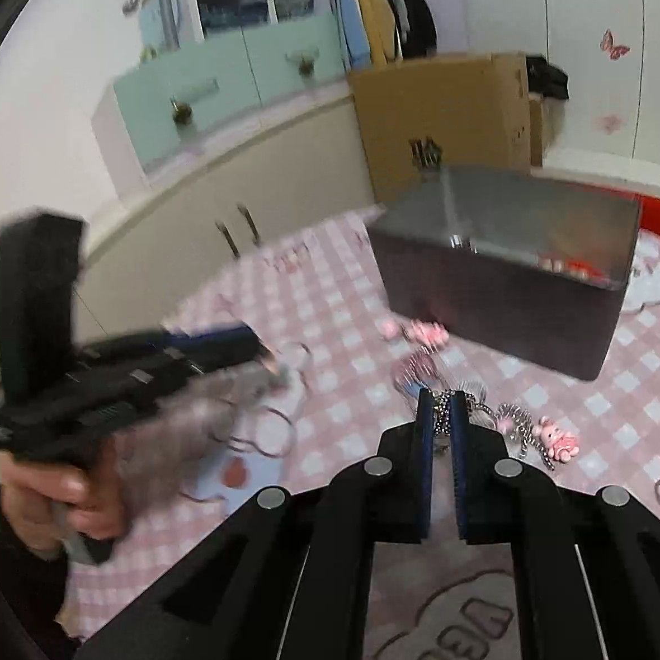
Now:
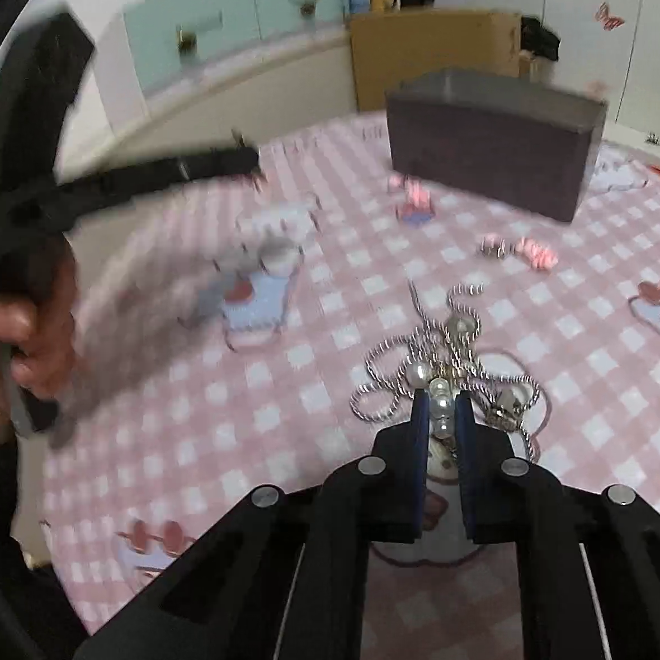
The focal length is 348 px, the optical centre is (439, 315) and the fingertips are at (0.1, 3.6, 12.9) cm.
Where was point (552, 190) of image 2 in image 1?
[575, 348]
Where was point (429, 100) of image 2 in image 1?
[416, 238]
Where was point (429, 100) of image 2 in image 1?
[416, 237]
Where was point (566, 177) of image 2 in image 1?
[591, 337]
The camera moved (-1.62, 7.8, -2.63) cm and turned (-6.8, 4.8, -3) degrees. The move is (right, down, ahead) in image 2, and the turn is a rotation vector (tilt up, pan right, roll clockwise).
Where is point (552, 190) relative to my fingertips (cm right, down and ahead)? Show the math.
In image 1: (575, 348)
Lens distortion: too large to triangulate
Depth ~ 19.8 cm
Right of the camera ~ 7.0 cm
Down from the camera ~ -7.8 cm
Offset = (right, down, depth) - fingertips = (7.0, -7.8, 19.8) - (0.1, 3.6, 12.9) = (6.9, -11.4, 6.9) cm
Would closing now pinch that exact spot? no
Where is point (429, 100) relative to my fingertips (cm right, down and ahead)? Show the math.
In image 1: (416, 238)
Lens distortion: too large to triangulate
Depth ~ 19.2 cm
Right of the camera ~ -0.6 cm
Down from the camera ~ -13.8 cm
Offset = (right, down, depth) - fingertips = (-0.6, -13.8, 19.2) - (0.1, 3.6, 12.9) = (-0.7, -17.4, 6.3) cm
Would closing now pinch that exact spot? no
